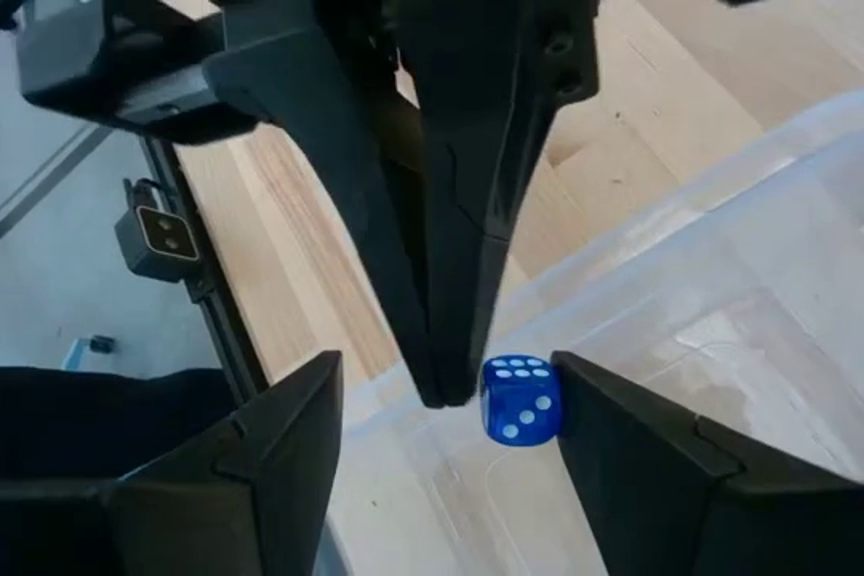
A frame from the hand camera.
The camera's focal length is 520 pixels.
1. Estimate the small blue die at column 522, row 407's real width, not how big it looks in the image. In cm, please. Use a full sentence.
In reality, the small blue die at column 522, row 407 is 1.5 centimetres wide.
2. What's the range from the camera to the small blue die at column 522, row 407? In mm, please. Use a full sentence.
The camera is separated from the small blue die at column 522, row 407 by 102 millimetres.
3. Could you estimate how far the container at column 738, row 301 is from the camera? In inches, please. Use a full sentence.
Measured from the camera, the container at column 738, row 301 is 10.1 inches away.
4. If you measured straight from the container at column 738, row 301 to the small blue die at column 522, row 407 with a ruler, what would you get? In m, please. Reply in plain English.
Straight-line distance, the container at column 738, row 301 to the small blue die at column 522, row 407: 0.212 metres.
